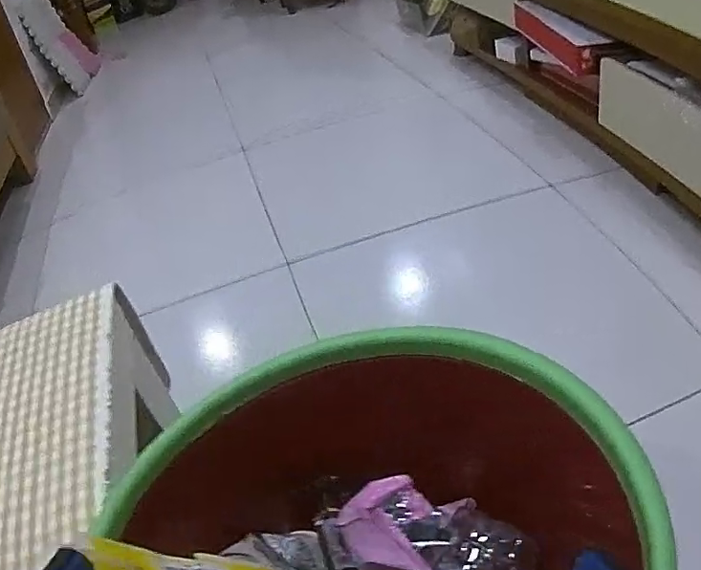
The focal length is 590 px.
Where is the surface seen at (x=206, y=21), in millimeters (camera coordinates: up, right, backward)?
(1586, -825, -3167)

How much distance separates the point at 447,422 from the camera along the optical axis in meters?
0.290

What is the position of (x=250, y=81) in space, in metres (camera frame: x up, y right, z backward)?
(0.763, -0.362, -2.074)

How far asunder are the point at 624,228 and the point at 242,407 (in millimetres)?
1006

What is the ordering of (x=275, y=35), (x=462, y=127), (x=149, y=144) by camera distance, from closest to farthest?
1. (x=462, y=127)
2. (x=149, y=144)
3. (x=275, y=35)

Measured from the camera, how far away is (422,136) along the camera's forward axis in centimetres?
148.5

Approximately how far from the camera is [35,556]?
248mm

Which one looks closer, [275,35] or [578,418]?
[578,418]

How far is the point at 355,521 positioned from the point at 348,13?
2.766 m

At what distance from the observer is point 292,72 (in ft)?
6.753

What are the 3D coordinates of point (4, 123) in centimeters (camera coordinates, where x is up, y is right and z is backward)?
(58.4, -113.1, -167.0)

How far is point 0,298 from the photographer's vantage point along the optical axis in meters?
1.304

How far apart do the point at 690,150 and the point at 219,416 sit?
1.038m

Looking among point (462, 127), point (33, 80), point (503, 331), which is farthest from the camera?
point (33, 80)

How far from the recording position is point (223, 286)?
114.1 cm

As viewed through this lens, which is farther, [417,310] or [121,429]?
[417,310]

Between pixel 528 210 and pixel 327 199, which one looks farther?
pixel 327 199

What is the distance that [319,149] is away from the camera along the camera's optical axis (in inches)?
59.85

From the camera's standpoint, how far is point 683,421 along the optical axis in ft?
2.404

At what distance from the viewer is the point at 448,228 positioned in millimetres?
1159

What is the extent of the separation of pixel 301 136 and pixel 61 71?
5.502ft

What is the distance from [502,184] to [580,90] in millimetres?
343

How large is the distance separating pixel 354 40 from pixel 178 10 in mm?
2181
